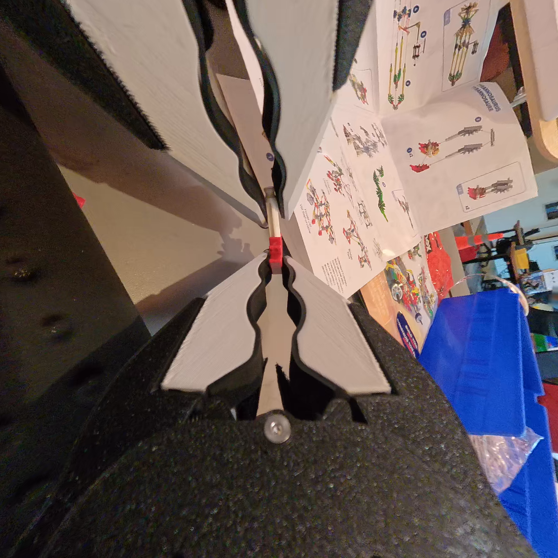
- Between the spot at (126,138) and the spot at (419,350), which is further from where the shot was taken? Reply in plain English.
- As for the spot at (419,350) and the spot at (126,138), the farther away is the spot at (419,350).
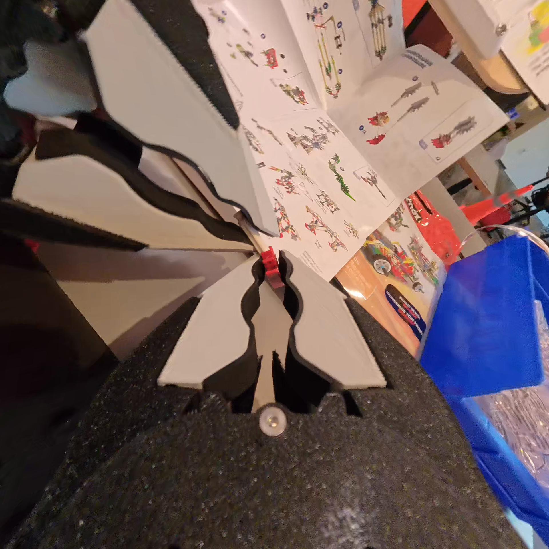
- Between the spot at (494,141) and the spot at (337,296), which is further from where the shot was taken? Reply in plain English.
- As for the spot at (337,296) and the spot at (494,141), the farther away is the spot at (494,141).
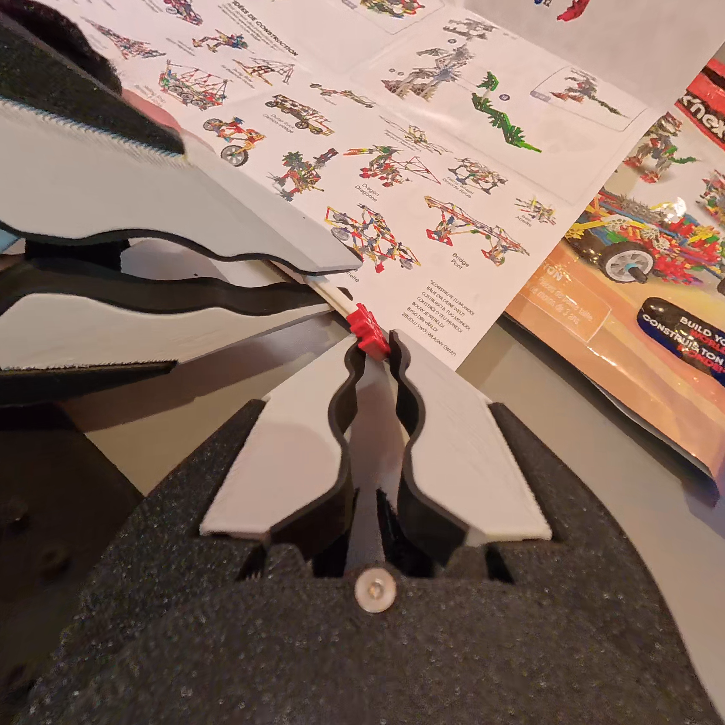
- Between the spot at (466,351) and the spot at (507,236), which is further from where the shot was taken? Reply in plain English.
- As for the spot at (507,236) and the spot at (466,351), the farther away is the spot at (507,236).
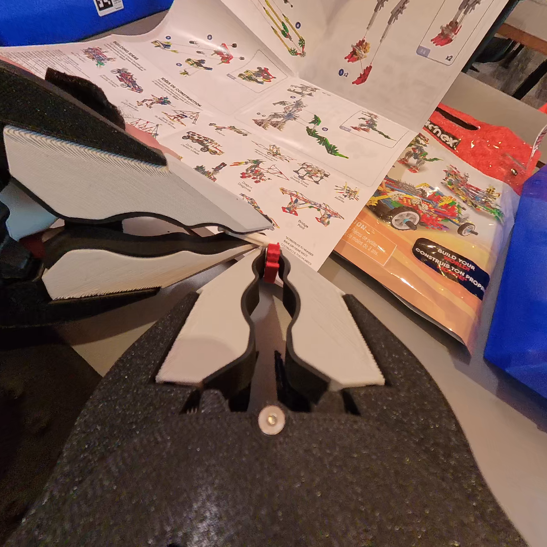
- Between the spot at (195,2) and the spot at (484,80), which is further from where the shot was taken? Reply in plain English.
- As for the spot at (484,80) and the spot at (195,2), the farther away is the spot at (484,80).
